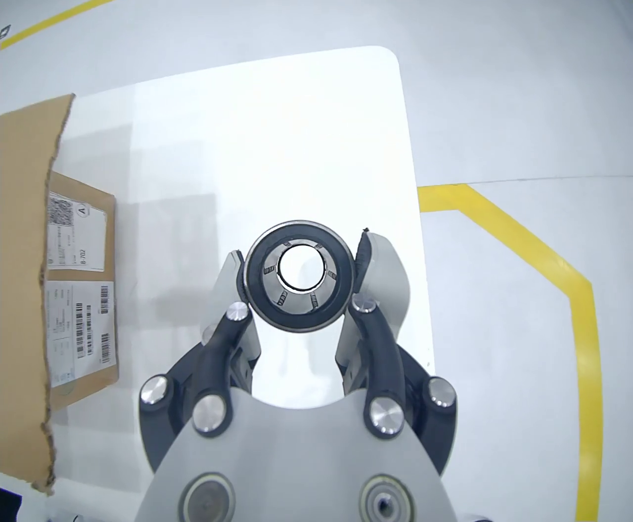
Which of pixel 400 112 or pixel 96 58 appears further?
pixel 96 58

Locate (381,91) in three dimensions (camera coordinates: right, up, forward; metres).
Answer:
(0.089, 0.194, 0.278)

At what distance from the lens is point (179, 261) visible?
0.921ft

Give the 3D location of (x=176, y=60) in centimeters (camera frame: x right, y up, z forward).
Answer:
(-61.3, 89.4, 104.8)

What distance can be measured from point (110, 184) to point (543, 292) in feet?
4.03

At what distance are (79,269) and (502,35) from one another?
5.384 ft

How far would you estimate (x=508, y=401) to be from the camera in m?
0.74

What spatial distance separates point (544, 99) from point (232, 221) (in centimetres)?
136.8

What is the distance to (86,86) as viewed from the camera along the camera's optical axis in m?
1.08

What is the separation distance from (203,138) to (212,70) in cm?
9.7

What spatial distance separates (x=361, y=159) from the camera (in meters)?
0.27

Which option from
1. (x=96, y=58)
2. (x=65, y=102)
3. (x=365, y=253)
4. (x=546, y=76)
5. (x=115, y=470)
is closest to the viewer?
(x=365, y=253)

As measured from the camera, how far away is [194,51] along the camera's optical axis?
1046 millimetres

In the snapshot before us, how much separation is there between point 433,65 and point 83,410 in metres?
1.43

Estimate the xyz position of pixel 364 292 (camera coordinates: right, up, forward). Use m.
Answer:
(0.022, -0.016, 0.092)

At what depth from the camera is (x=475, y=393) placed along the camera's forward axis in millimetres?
759

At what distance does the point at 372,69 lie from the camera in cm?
28.2

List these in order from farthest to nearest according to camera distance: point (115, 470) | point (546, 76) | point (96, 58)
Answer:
point (96, 58), point (546, 76), point (115, 470)

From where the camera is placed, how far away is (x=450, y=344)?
788 mm

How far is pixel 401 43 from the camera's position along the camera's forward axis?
96.1 centimetres

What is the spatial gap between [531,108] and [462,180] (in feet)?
1.52

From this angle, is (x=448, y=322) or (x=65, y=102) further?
(x=448, y=322)

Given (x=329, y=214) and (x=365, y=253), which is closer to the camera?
(x=365, y=253)
